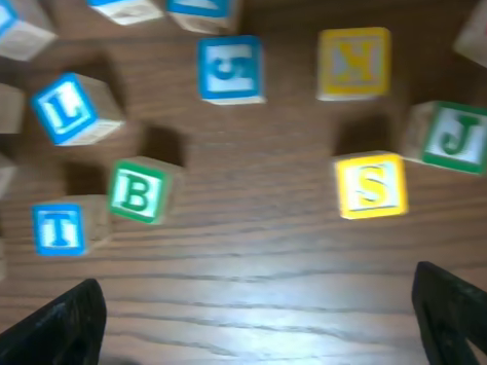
the green-topped cube at pixel x=451, y=135 in-plane fingertip correction ... right 0.09 meters, up 0.03 meters
end-effector offset to the yellow cube at pixel x=371, y=185 ... right 0.06 meters, up 0.00 meters, forward 0.08 meters
axial distance tip to the green-topped cube at pixel x=451, y=135 ... 0.08 meters
